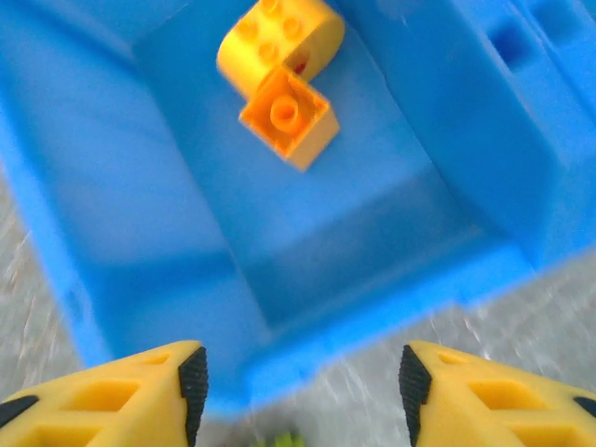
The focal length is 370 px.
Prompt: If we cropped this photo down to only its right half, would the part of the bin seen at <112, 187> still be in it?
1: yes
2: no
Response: 2

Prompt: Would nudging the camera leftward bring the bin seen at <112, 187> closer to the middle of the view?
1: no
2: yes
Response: 2

